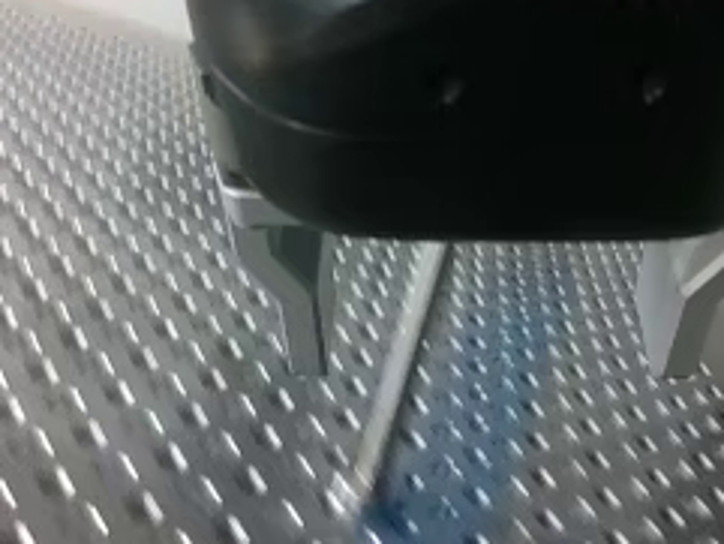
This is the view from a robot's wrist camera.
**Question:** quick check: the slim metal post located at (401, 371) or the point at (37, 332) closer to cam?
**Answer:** slim metal post located at (401, 371)

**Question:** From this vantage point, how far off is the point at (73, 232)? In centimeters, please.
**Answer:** 32.9

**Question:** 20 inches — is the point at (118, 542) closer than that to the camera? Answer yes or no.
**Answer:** yes

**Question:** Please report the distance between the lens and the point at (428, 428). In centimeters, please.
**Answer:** 27.2

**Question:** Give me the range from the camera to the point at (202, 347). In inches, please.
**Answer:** 11.0

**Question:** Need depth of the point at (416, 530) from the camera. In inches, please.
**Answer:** 8.9

